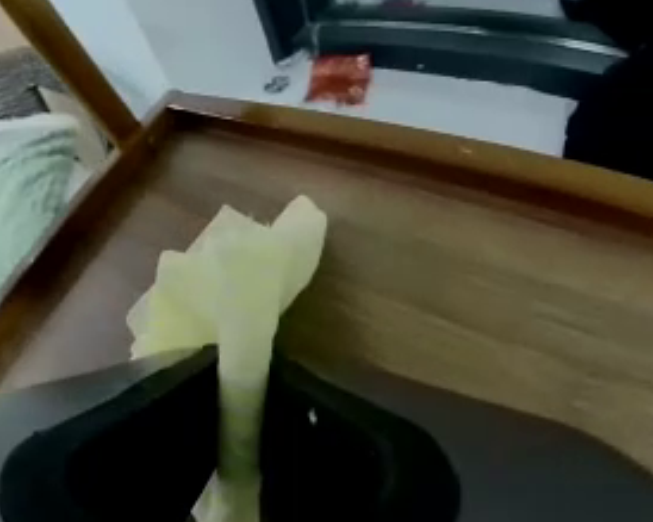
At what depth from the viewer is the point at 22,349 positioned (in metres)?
0.131

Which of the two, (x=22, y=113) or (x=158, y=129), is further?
(x=22, y=113)

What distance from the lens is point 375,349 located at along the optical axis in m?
0.114

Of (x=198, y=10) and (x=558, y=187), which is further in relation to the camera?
(x=198, y=10)

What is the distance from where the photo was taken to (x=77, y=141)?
1.755 feet

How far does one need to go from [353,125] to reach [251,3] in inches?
23.00

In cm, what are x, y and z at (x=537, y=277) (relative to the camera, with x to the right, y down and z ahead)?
(6.6, 0.7, 11.2)

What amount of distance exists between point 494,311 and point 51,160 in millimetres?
598

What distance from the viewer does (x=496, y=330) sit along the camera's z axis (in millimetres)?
109

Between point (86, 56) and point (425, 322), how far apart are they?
0.595 ft

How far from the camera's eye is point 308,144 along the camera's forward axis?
0.146 meters

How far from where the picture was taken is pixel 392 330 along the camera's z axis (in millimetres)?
115

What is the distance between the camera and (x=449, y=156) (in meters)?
0.122

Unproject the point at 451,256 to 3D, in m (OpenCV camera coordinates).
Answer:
(0.041, -0.001, 0.121)

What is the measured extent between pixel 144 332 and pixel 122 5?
18.49 inches

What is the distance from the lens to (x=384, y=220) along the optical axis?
0.131 meters

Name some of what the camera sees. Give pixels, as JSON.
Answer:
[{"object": "pale yellow cloth", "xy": [229, 268]}]

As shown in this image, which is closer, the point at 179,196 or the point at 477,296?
the point at 477,296
